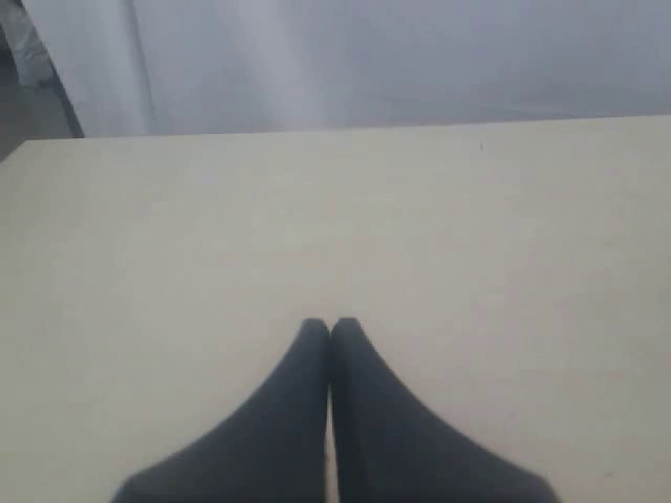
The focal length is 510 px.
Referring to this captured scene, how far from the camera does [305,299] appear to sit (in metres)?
0.42

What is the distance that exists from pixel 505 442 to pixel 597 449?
0.167 ft

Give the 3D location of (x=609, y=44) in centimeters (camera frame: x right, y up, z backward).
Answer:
(41.7, 27.8, -78.8)

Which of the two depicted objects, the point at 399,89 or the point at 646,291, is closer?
the point at 646,291

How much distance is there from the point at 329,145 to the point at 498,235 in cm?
28.0

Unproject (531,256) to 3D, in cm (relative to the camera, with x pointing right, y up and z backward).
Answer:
(17.4, -2.4, -45.6)

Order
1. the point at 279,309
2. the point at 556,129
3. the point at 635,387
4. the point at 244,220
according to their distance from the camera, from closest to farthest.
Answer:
the point at 635,387, the point at 279,309, the point at 244,220, the point at 556,129

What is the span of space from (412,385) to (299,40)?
0.60m

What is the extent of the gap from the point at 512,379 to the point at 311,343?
0.28m

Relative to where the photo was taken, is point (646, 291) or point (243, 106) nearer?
point (646, 291)

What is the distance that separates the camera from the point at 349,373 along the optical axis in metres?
0.09

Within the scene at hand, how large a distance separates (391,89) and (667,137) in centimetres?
39.0

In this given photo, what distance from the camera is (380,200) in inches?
21.71

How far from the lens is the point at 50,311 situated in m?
0.42

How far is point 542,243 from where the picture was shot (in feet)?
1.55

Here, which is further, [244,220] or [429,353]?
[244,220]

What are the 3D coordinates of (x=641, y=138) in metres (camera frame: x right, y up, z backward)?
(0.391, 0.114, -0.662)

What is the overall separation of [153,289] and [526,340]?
0.30 m

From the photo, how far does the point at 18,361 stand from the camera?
371 mm

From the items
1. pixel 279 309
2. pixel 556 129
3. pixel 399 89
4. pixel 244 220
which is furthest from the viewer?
pixel 399 89

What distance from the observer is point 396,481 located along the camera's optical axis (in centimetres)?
5.5

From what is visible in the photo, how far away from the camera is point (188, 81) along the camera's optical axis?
829 mm

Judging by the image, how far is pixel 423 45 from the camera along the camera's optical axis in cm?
79.7
